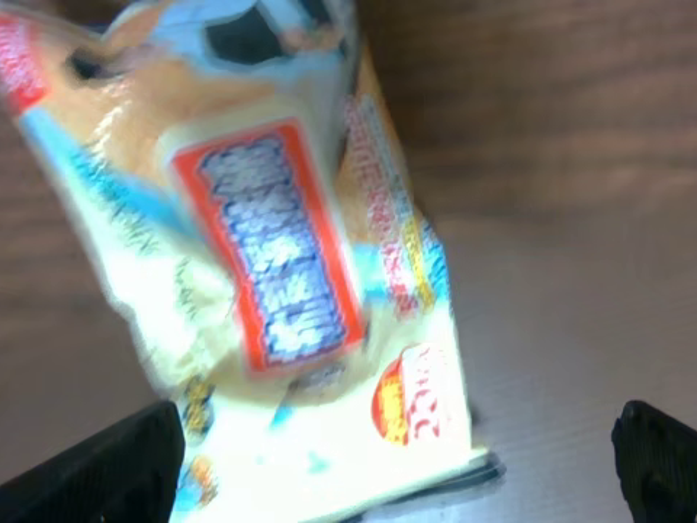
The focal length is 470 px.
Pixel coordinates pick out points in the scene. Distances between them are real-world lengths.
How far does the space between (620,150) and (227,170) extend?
0.157 meters

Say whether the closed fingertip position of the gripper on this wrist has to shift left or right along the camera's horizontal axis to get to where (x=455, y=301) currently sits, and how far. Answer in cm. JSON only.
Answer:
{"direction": "right", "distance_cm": 3.6}

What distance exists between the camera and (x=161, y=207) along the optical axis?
0.495 feet

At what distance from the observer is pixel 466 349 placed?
0.195 metres

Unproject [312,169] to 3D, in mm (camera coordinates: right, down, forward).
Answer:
(-11, -29, 149)

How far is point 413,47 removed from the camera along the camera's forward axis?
18.7cm

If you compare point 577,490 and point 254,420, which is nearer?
point 254,420

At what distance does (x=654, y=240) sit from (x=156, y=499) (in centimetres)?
20.1

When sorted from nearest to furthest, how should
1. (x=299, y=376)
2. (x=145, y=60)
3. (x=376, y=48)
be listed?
1. (x=145, y=60)
2. (x=299, y=376)
3. (x=376, y=48)

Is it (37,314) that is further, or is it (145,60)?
(37,314)

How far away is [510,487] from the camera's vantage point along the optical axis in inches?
7.80

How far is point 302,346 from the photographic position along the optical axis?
160mm

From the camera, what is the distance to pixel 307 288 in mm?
156

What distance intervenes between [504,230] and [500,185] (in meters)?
0.019

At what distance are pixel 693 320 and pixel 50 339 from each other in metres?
0.268

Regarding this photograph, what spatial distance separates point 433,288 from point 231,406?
81 millimetres

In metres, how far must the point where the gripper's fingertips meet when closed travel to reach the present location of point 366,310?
0.069

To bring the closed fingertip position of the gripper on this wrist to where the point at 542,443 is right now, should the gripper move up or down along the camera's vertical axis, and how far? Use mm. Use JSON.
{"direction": "down", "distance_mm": 45}

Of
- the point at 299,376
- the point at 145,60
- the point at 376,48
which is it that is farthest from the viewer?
the point at 376,48

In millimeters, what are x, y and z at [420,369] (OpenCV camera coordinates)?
(26, 39, 169)

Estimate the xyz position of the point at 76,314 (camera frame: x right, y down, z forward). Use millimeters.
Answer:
(-107, 21, 196)

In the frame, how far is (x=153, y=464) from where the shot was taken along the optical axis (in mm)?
92

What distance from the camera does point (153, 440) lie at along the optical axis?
92 millimetres

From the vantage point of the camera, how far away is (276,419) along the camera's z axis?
0.171 meters

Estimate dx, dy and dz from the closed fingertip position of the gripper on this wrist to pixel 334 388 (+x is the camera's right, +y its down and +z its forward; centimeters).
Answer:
(-1.3, 1.1, 7.3)

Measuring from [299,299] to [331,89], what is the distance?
0.068 m

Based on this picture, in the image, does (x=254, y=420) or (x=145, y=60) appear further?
(x=254, y=420)
